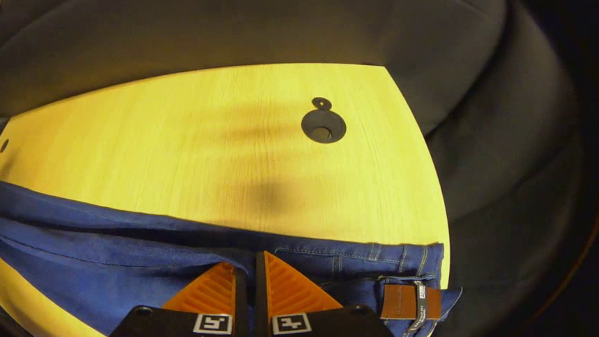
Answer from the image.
Query: Find how much deeper the point at x=95, y=27 is than the point at x=272, y=294 in this image. In metres, please. Format: JSON
Result: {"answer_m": 0.033}
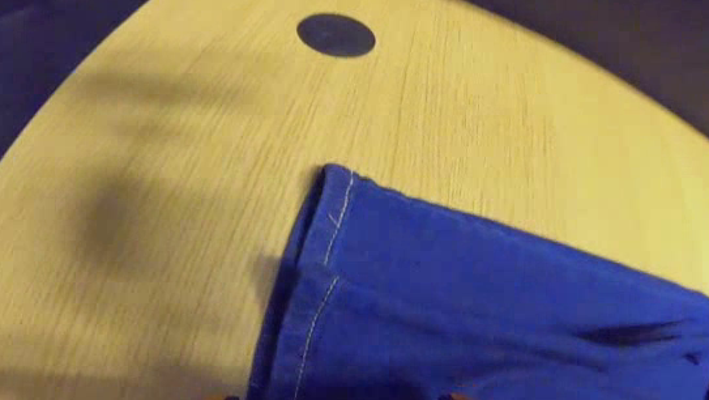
Query: Find how much deeper the point at x=525, y=33 is than the point at x=222, y=9 in this image. In metres, please. Format: JSON
Result: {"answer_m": 0.078}
